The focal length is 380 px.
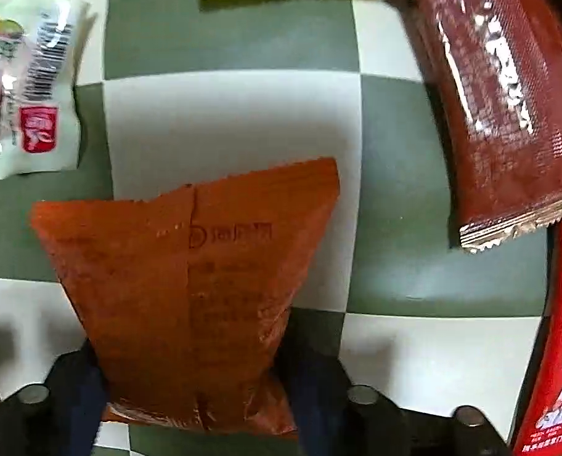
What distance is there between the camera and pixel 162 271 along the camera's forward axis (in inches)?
3.17

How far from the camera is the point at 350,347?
118 mm

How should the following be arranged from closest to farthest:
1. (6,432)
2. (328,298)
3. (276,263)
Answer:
(6,432), (276,263), (328,298)

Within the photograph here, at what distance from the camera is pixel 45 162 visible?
101mm

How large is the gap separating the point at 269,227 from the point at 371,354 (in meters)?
0.07

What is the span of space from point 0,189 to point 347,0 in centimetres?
13.1

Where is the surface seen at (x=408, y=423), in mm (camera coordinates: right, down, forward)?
(32, 44, 76)

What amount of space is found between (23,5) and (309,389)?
14.1 cm

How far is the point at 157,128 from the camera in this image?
10.1cm

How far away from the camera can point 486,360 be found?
0.12 metres

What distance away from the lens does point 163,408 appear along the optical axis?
92 mm

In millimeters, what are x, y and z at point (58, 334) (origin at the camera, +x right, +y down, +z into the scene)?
(-84, 42, 123)

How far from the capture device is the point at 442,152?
0.333ft

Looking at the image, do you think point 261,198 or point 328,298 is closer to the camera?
point 261,198

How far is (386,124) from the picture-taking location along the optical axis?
0.326 ft

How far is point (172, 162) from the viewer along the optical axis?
4.08 inches

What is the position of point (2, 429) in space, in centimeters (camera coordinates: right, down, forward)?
(-5.1, 4.0, 5.0)

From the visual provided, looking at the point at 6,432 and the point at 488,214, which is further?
the point at 488,214

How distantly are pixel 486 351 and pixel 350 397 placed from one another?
70 mm

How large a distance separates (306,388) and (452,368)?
0.214ft

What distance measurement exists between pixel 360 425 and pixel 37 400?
69 mm

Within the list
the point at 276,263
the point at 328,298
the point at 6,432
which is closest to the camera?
the point at 6,432

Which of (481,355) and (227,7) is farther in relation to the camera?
(481,355)
